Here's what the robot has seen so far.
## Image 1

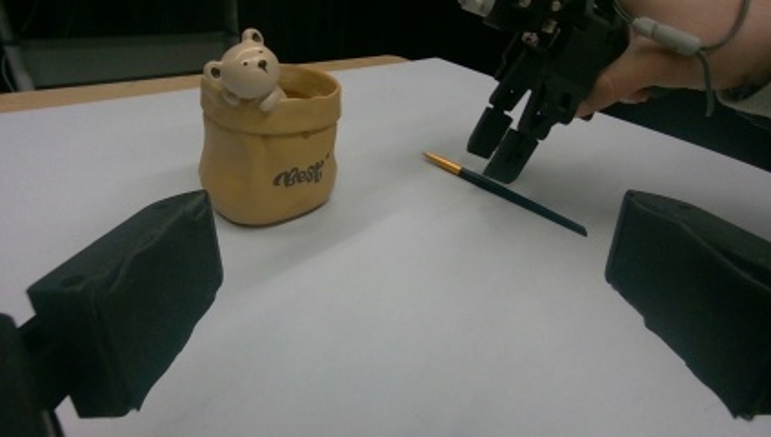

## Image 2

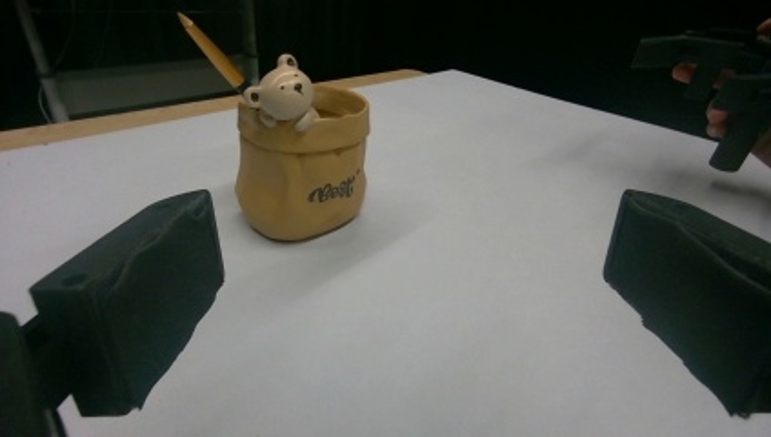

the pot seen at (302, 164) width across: 2.9 inches
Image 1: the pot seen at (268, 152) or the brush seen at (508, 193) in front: The pot
